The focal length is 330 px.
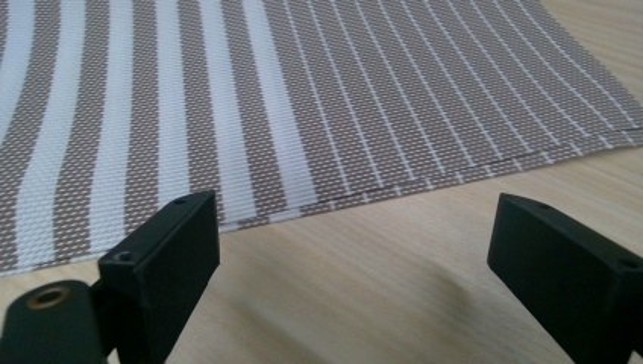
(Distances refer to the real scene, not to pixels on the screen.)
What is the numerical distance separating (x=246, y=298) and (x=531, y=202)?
0.284ft

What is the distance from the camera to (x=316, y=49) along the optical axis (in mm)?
167

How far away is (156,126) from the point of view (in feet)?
0.463

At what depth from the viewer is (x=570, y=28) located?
0.584 feet

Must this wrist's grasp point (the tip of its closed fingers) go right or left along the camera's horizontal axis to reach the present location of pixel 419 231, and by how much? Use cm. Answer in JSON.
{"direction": "right", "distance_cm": 2.7}

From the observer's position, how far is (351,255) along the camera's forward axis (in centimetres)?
11.5

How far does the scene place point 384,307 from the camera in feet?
0.348

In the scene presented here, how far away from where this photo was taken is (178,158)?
133 mm

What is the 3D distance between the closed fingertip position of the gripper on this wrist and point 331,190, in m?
0.016

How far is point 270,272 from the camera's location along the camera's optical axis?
0.365 feet

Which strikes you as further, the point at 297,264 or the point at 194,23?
the point at 194,23

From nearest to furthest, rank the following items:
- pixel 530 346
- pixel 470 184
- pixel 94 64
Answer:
pixel 530 346, pixel 470 184, pixel 94 64

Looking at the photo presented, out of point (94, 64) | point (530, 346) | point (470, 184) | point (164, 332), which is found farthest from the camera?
point (94, 64)

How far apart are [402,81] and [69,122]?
151 millimetres

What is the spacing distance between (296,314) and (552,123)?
135 mm

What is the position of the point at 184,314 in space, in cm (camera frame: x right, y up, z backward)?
(-2.9, -2.8, -6.9)

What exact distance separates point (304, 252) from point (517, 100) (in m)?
0.120

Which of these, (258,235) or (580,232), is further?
(258,235)

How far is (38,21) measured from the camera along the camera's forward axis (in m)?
0.172

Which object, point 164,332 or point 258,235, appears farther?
point 258,235

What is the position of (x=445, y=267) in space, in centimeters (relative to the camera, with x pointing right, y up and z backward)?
(4.2, -2.9, -11.3)

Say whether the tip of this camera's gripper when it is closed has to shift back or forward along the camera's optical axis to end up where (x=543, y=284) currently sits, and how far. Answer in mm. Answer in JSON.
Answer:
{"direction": "back", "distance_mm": 42}

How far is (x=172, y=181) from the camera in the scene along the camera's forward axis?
128 mm

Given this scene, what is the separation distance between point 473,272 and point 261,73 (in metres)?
0.124

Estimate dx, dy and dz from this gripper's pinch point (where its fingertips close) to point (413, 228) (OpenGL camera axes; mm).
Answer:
(25, -10, -7)

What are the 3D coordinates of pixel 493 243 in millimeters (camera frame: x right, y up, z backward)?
(47, -17, -88)

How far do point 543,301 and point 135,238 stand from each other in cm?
8.5
